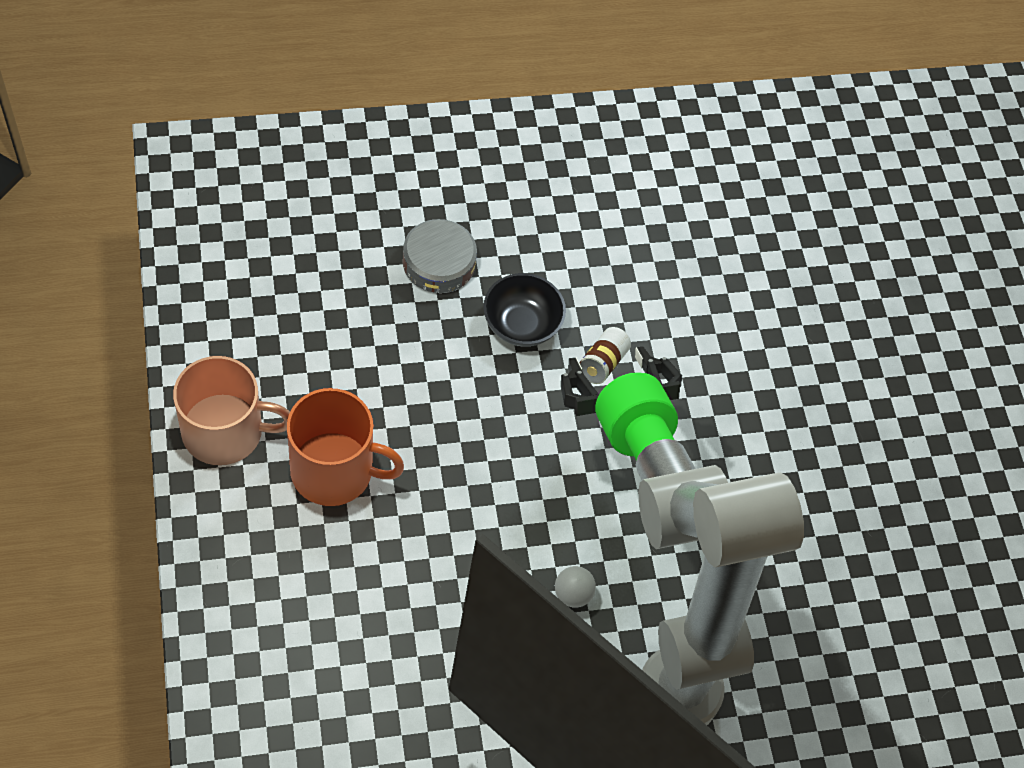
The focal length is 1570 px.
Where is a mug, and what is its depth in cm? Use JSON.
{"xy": [334, 439], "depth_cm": 170.9}
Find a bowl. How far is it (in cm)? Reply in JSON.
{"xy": [524, 309], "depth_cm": 181.0}
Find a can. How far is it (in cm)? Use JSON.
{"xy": [439, 256], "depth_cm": 179.8}
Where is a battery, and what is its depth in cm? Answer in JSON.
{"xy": [605, 355], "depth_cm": 161.9}
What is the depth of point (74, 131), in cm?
277.7
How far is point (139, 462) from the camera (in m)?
2.483
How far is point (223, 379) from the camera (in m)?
1.692
